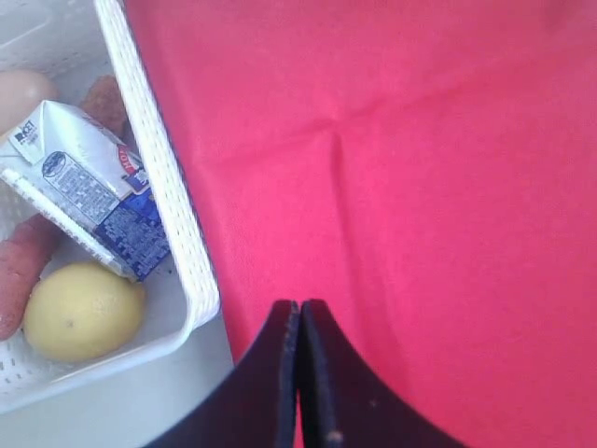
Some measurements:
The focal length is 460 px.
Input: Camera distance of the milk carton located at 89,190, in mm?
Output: 247
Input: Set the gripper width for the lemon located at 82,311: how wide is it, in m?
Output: 0.060
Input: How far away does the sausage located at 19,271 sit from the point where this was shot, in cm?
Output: 26.6
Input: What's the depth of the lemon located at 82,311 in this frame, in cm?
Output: 24.7
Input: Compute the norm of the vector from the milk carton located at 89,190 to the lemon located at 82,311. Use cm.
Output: 6.4
